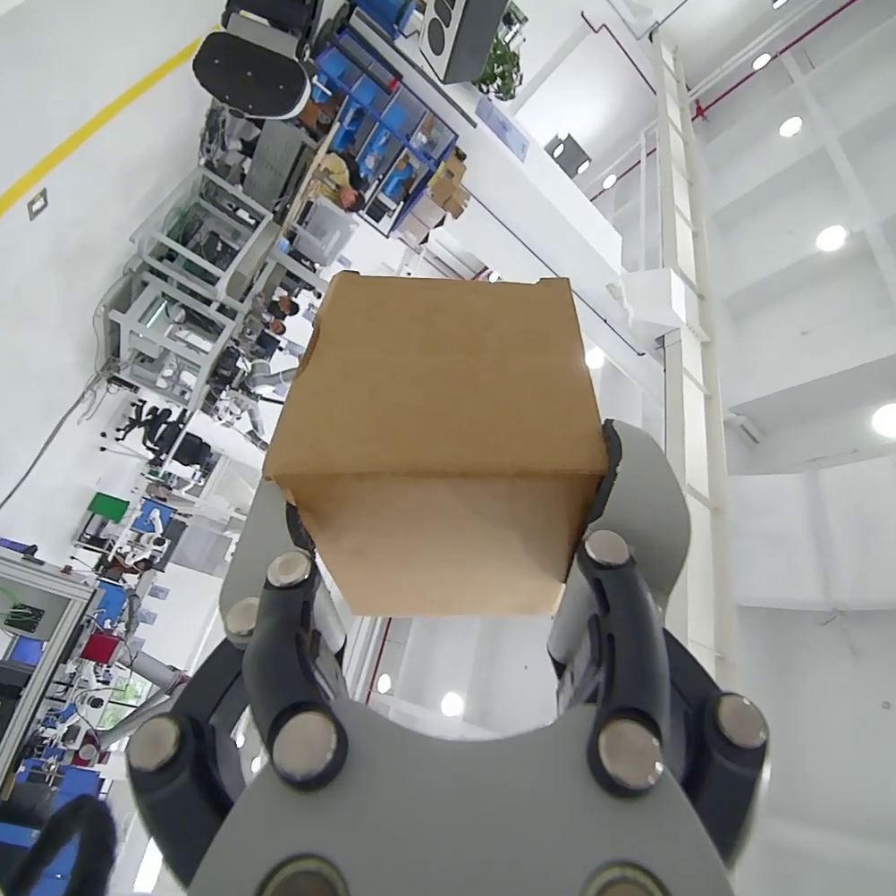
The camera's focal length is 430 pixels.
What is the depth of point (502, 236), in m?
4.955
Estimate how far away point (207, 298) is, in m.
3.593
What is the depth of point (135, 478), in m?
6.092
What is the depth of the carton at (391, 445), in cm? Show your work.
Actual size ~ 7.9 cm
Edges: (272, 443), (605, 451)
Size in pixels = sqrt((605 - 272)**2 + (451 - 443)**2) = 333 px
Distance = focal length * actual size / size in pixels = 430 * 7.9 / 333 = 10.2 cm
